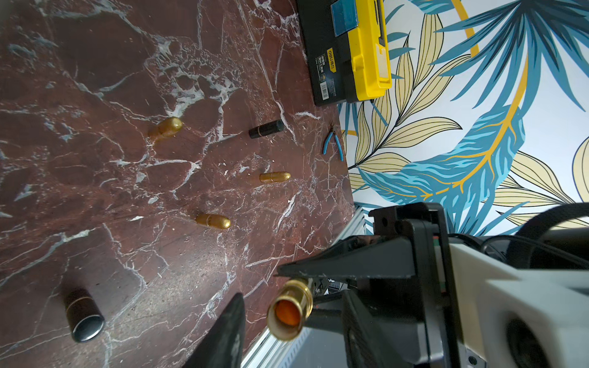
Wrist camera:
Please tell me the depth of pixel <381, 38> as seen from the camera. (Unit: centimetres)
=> About 53.9 centimetres.
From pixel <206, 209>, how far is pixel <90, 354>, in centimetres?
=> approx 19.3 centimetres
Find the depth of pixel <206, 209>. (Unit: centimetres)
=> 33.7 centimetres from the camera.
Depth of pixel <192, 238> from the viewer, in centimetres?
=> I'd say 31.8 centimetres.
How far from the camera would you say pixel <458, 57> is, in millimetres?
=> About 544 millimetres from the camera.
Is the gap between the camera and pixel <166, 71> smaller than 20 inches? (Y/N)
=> Y
